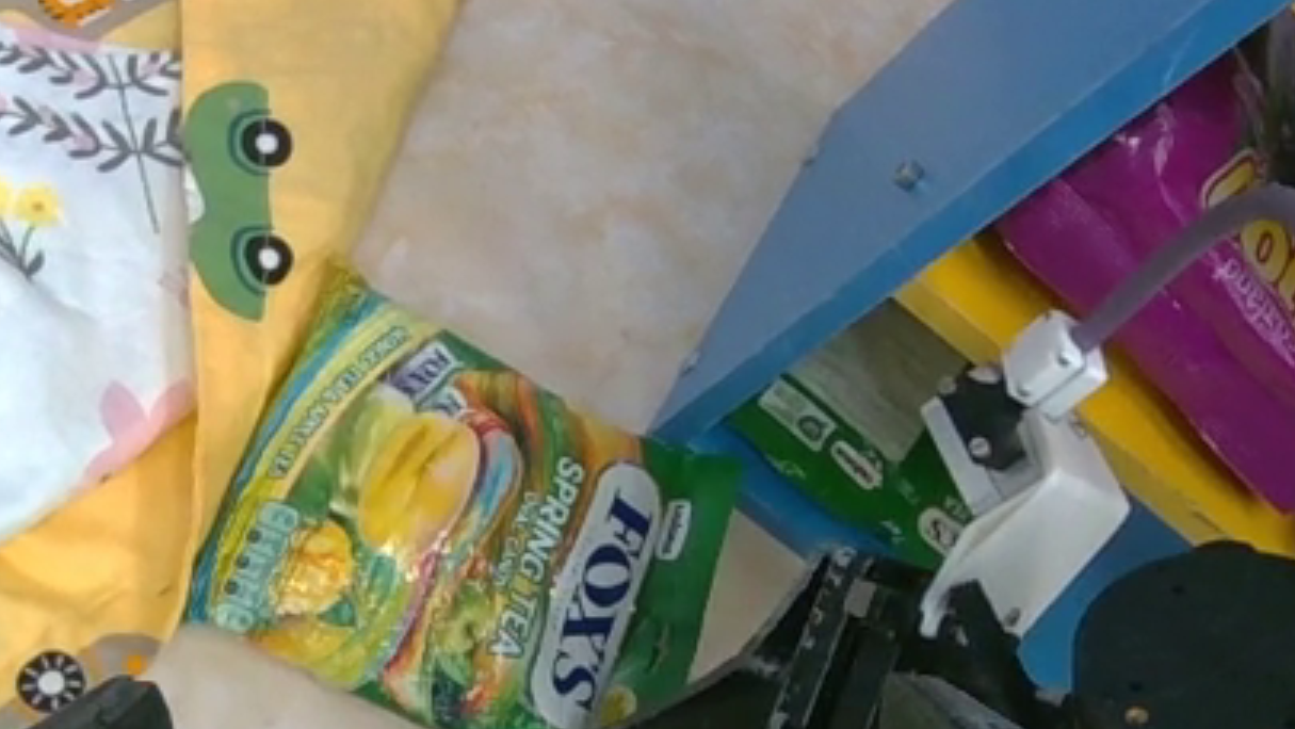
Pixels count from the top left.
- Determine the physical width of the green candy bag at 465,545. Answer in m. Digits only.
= 0.12
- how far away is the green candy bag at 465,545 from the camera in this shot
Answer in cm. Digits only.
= 43
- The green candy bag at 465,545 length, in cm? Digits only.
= 16
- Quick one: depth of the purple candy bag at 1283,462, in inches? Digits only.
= 15
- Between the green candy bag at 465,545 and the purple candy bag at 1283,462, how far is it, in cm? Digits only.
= 24
